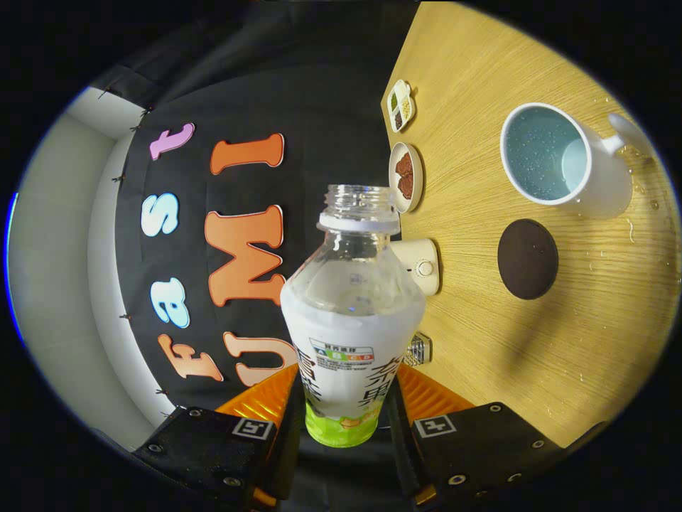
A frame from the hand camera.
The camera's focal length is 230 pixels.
> Tell me the distance from the viewpoint to the wooden table at 524,341.
0.179 m
> Figure out whether the surface at 195,240 or the bottle at 350,313 is nearer the camera.
The bottle at 350,313
> Could you work out the distance between the bottle at 350,313 and the wooden table at 524,341?
0.241 m
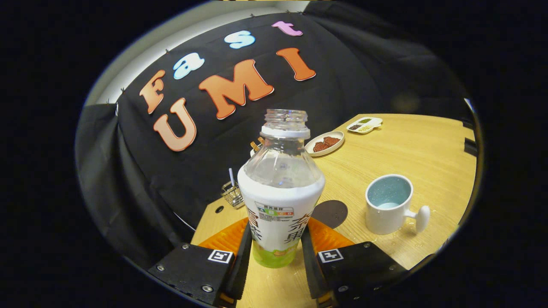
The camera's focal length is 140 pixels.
> Tell me the distance from the viewpoint to the mug at 387,205.
0.192 m
> Figure out whether the surface at 319,208 or the uncapped juice bottle at 280,192 is nearer the camera.
The uncapped juice bottle at 280,192
> Could you work out the distance between the surface at 385,182 and the coaster at 332,212?
0.136 m
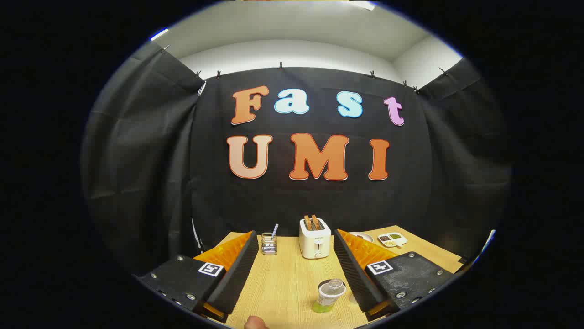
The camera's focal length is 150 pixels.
> Tell me the distance from the viewpoint to the divided white dish at 392,239.
0.596 m
> Figure out whether the surface at 310,135 or the white toaster at 315,237 is nearer the camera.
The white toaster at 315,237
> Could you work out the distance between the divided white dish at 392,239 and the white toaster at 315,237?
0.472 m
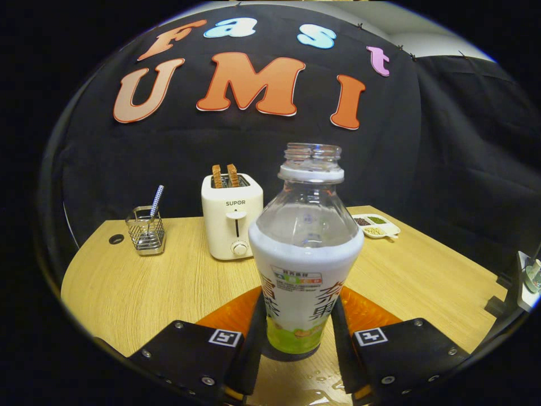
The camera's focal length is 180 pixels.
> Tell me the distance from the viewpoint to the small condiment dish at 376,225.
0.498 m
> Figure out whether the orange coaster at 368,310 or the wooden table at 159,287 is nearer the camera.
The orange coaster
> Could you work out the distance between the white toaster at 231,223 and the small condiment dish at 376,225?
0.440 m
